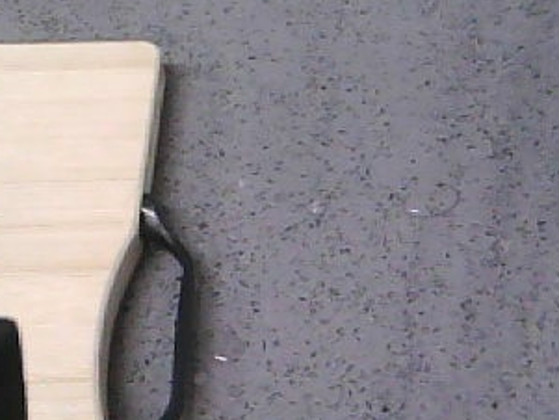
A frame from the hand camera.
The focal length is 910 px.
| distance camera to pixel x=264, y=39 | 41.3cm |
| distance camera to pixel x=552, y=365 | 30.8cm |
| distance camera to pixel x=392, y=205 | 35.2cm |
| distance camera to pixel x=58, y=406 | 28.7cm |
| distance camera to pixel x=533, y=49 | 40.1cm |
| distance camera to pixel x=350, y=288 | 32.9cm |
